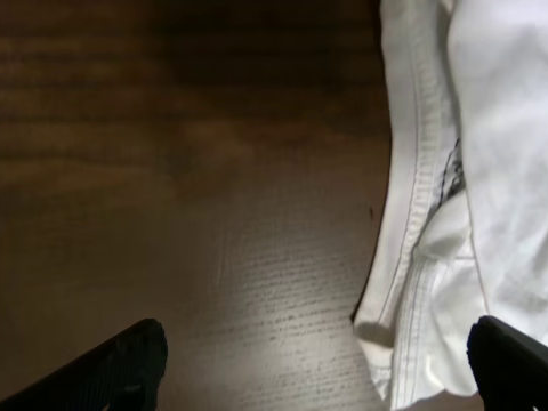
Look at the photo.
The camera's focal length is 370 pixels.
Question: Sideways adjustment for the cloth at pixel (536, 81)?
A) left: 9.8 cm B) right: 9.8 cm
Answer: B) right: 9.8 cm

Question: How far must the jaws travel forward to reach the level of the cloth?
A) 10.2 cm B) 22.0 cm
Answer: A) 10.2 cm

